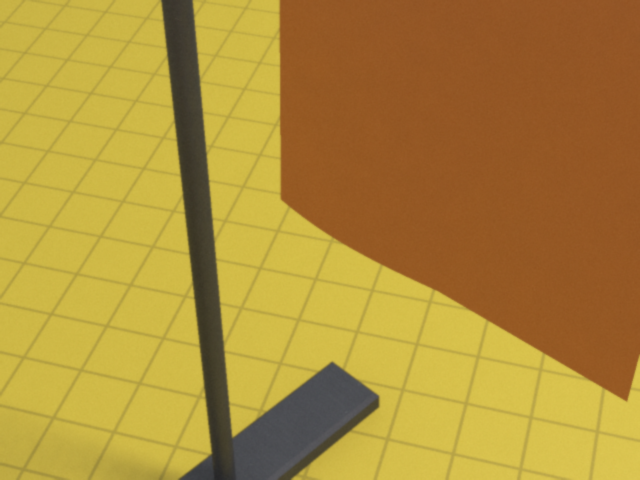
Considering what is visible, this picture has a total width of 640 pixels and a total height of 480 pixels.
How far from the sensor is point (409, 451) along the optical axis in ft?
1.713

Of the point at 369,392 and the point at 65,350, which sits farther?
the point at 65,350

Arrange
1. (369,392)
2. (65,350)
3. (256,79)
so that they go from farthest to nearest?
(256,79) > (65,350) > (369,392)

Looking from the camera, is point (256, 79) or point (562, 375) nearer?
point (562, 375)

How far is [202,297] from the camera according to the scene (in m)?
0.419

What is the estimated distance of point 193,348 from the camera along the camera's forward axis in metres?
0.568

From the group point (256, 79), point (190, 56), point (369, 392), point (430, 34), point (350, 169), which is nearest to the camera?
point (430, 34)

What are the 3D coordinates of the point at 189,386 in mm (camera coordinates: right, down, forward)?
(-61, 68, 551)

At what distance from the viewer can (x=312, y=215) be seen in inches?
12.57

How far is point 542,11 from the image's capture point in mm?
235

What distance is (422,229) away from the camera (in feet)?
0.959

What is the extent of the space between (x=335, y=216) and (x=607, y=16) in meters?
0.108

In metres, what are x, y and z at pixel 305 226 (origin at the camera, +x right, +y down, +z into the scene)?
(-0.008, -0.007, 0.633)

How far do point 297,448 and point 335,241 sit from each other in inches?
5.79

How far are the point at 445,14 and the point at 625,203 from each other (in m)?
0.055

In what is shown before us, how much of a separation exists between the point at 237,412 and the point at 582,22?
344 millimetres

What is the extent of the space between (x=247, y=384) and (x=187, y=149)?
20.2 centimetres

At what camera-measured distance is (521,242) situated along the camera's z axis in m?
0.272

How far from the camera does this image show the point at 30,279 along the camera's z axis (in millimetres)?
604

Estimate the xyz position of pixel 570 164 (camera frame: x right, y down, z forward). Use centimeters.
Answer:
(5.3, -1.6, 25.0)

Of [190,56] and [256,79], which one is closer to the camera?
[190,56]

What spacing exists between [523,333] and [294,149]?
0.077 meters

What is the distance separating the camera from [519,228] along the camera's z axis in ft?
0.887
